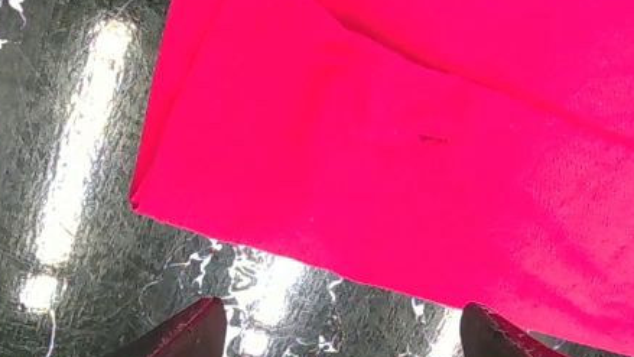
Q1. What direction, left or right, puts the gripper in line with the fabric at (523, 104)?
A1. Right, as far as I can tell.

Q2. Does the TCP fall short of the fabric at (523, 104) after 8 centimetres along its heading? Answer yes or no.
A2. Yes

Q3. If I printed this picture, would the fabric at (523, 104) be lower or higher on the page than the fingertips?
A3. In the picture, the fabric at (523, 104) appears higher than the fingertips.

